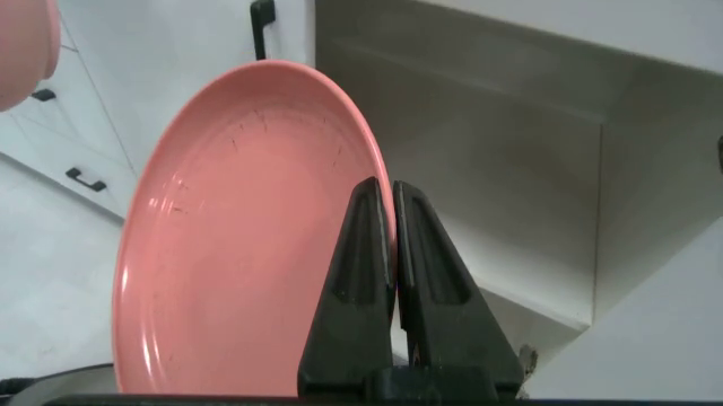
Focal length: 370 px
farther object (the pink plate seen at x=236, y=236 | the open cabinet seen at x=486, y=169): The open cabinet
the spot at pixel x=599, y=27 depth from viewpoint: 0.23 m
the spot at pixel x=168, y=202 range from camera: 0.21 m
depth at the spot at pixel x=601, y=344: 0.39 m
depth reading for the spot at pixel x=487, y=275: 0.49 m
